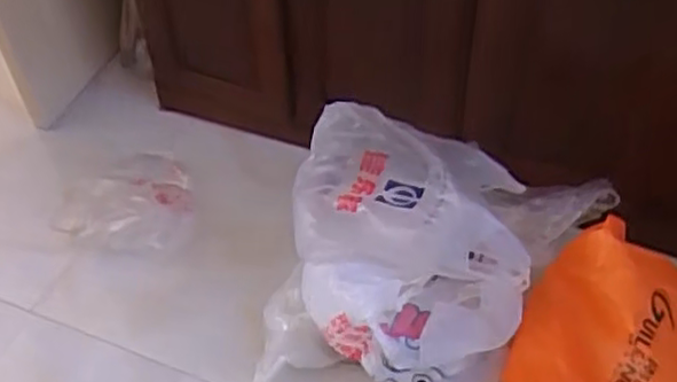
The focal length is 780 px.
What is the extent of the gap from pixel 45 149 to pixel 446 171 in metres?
0.905

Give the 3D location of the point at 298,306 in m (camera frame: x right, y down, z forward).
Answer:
(-0.075, 0.215, 1.429)

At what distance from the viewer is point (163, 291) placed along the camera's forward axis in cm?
161.7

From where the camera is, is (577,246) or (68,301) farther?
(68,301)

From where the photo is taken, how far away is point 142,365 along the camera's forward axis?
4.736 feet

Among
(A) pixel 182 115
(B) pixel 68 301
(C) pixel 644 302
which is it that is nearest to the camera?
(C) pixel 644 302

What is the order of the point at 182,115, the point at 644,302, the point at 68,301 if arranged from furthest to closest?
the point at 182,115 > the point at 68,301 > the point at 644,302

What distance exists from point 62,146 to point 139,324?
16.77 inches

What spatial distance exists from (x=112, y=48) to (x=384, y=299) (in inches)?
38.25

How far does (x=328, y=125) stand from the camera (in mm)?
1476

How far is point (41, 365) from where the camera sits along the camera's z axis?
4.729ft

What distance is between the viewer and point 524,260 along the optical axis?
4.514ft

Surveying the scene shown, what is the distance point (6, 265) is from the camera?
1641 mm

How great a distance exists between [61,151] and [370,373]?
0.853 m

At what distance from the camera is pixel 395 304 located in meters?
1.305

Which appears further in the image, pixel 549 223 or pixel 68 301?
pixel 68 301

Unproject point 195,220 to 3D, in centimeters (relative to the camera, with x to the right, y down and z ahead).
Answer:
(-30.1, 6.5, 163.4)

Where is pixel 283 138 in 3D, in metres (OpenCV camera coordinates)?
(-0.124, -0.114, 1.760)

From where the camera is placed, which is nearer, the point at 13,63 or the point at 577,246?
the point at 577,246

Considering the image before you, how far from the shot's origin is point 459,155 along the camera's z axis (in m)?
1.506

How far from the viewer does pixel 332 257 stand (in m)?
1.348

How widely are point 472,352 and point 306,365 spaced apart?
299 millimetres

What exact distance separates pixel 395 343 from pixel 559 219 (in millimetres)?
388
